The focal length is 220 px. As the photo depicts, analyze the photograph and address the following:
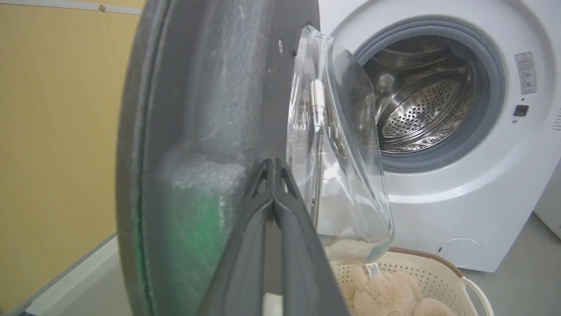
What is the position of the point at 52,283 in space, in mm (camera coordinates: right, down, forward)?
(-644, 374, 572)

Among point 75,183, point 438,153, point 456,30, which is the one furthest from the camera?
point 75,183

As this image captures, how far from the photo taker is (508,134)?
0.426 meters

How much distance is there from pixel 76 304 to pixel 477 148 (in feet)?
3.733

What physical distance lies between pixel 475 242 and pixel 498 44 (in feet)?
1.560

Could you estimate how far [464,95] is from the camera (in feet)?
1.473

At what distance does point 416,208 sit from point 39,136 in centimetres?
96.4

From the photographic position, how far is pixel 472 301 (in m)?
0.394

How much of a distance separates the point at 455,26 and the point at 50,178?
0.996 metres

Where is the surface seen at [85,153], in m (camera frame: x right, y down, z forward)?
(-0.569, 0.001, 0.618)

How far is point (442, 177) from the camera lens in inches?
19.88

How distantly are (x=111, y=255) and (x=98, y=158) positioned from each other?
13.82 inches

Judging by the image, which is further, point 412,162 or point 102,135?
point 102,135

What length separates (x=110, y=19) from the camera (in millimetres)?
622

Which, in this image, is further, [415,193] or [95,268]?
[95,268]

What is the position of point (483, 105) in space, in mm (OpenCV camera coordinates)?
(433, -101, 427)

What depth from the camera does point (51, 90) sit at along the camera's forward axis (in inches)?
20.14

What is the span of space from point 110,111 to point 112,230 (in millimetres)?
410

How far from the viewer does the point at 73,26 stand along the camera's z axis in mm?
527

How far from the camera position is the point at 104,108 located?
2.155 ft

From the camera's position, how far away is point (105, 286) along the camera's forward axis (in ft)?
2.111

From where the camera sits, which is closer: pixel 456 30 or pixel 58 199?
pixel 456 30

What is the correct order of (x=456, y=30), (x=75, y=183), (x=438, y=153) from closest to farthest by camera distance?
(x=456, y=30) → (x=438, y=153) → (x=75, y=183)
